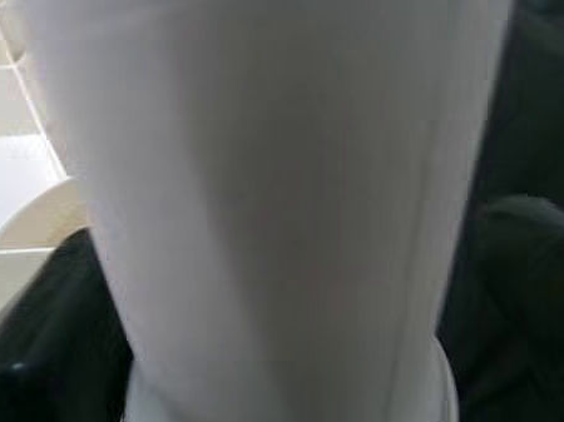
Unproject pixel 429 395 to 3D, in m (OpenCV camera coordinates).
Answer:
(0.021, 0.026, 0.075)

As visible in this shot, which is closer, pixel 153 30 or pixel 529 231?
pixel 153 30

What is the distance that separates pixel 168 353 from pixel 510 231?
56 millimetres

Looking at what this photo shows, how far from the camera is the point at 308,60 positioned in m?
0.048

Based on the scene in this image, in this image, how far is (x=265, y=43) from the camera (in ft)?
0.153

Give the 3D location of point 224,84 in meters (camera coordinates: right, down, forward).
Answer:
(-0.006, -0.012, 0.048)

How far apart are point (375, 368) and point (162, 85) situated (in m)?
0.042

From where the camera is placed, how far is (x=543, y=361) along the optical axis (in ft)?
0.239

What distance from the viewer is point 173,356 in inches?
2.47

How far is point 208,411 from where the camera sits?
0.211 ft

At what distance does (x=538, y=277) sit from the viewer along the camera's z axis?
2.93 inches

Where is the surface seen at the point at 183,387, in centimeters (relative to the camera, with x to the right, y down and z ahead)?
(-1.2, 2.2, 6.4)

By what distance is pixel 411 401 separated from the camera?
7.0cm

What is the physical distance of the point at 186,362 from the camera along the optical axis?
6.2 cm

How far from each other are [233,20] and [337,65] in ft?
0.036

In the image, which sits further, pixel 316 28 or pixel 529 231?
pixel 529 231

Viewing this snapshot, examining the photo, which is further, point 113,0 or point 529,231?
point 529,231

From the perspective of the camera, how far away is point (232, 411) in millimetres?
63

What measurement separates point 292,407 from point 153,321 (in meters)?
0.019
